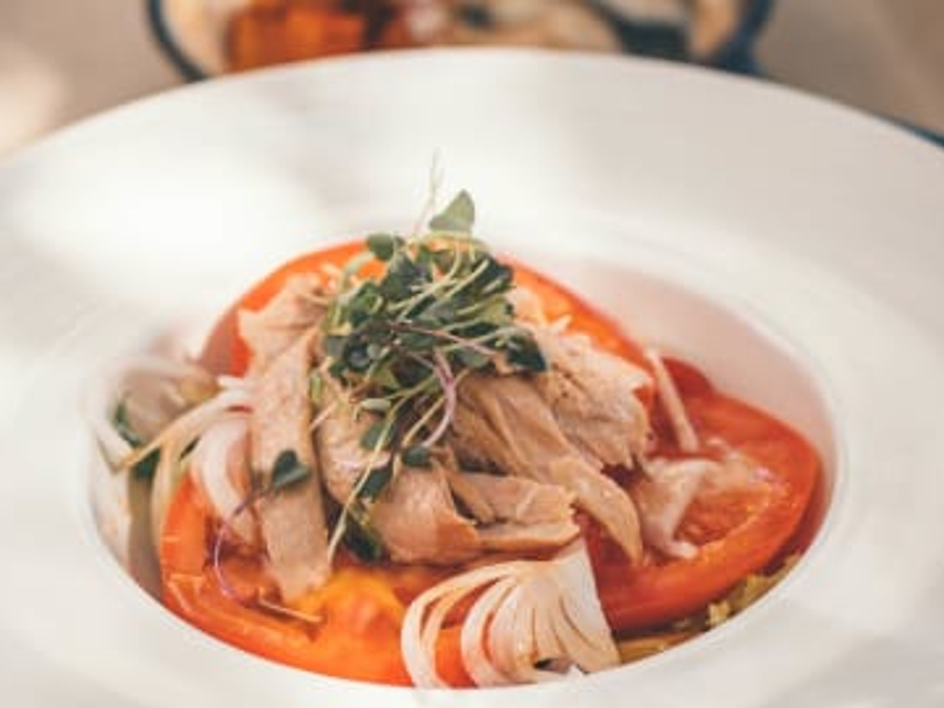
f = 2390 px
The width of the shredded tuna piece at column 300, row 499 is 0.5 in.
From the lens, the white onion slice at column 515, row 622 is about 17.2 in away.
Edge to edge, the garnish of sprouts spans 1.7 in.
Measured end to end, the garnish of sprouts is approximately 2.9 in.
At its longest, the salad measures roughly 5.5 in.
